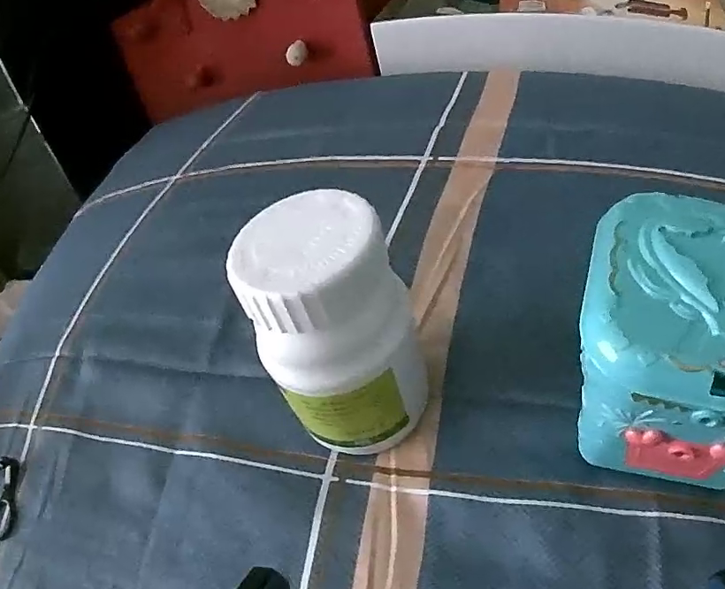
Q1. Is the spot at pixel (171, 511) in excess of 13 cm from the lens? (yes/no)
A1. Yes.

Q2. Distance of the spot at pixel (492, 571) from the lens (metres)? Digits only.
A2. 0.173

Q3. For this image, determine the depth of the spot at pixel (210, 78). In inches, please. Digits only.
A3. 22.4

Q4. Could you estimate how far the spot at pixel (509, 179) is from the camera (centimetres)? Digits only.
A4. 31.5

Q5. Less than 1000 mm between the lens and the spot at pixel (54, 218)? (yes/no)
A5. Yes.

